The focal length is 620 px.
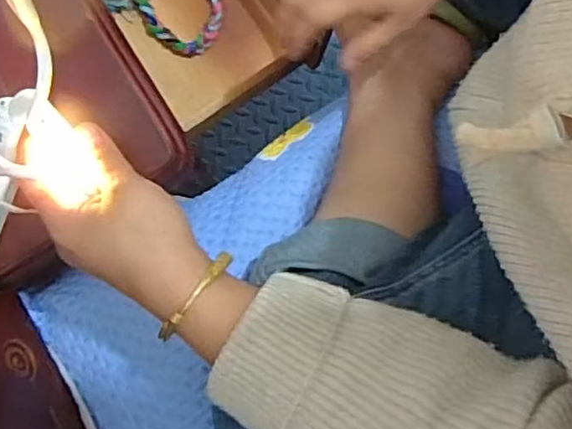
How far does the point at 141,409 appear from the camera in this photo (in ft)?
1.576

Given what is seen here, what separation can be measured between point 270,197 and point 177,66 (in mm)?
258

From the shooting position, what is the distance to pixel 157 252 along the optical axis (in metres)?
0.342

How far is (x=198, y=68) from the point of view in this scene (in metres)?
0.696

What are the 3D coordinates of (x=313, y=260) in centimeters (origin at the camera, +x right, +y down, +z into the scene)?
(1.7, 2.8, 42.8)

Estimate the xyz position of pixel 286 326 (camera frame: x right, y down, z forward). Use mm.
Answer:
(-1, 56, 335)

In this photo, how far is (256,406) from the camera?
13.08 inches

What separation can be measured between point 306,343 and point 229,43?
17.66 inches

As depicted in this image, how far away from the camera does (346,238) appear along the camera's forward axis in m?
0.441

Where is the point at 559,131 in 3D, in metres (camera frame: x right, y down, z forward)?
(0.099, -0.031, 0.229)

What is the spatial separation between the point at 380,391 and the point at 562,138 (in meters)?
0.154

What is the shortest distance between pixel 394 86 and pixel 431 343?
24.7cm

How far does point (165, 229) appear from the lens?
1.137 ft

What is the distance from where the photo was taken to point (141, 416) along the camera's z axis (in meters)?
0.481

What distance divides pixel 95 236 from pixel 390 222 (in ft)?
0.705

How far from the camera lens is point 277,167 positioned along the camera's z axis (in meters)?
0.545

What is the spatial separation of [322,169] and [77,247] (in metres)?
0.248

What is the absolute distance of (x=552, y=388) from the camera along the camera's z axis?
1.074 ft

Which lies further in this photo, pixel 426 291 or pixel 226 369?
pixel 426 291
